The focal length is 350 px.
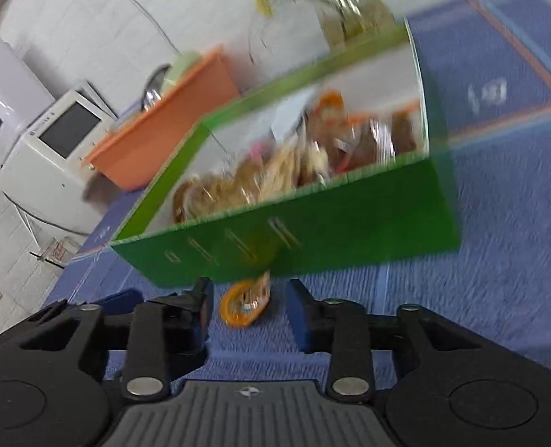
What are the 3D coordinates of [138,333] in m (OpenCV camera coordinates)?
(-0.031, 0.026, 0.074)

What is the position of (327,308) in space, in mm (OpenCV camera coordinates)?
(15, 24, 97)

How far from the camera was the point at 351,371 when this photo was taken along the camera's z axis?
6.4cm

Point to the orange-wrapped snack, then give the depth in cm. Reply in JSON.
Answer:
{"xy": [247, 307], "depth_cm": 22.9}

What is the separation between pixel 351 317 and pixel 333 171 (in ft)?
0.480

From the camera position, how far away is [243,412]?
0.171 feet

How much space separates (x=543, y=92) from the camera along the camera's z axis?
19.7cm

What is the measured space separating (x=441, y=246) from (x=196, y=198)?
0.558ft

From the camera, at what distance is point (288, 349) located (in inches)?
7.78

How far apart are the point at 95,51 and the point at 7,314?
87.7 cm

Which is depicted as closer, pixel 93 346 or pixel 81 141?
pixel 93 346

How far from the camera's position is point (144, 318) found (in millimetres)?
81

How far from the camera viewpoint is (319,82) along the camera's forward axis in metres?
0.334

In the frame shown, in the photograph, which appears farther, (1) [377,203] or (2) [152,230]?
(2) [152,230]

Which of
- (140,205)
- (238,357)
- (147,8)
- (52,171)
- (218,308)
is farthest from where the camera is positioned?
(52,171)

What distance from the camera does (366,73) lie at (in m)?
0.311

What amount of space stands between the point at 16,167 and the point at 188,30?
584 mm

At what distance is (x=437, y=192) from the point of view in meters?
0.148
